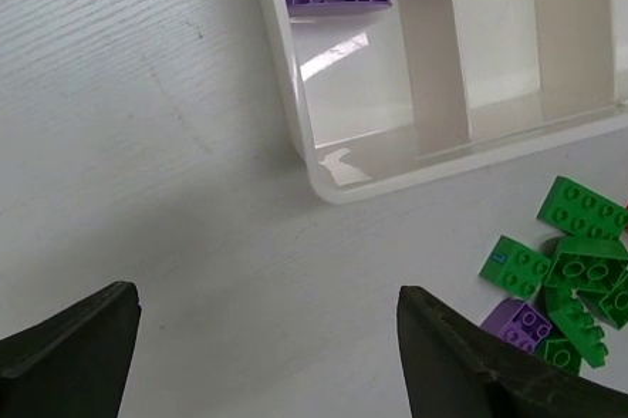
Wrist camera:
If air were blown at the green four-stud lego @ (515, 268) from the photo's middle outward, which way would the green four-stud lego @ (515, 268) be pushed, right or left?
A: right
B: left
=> A
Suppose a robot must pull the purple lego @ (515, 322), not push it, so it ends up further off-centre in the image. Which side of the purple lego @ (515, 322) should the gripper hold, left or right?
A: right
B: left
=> A
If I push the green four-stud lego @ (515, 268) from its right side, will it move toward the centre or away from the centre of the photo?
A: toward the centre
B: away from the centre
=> A
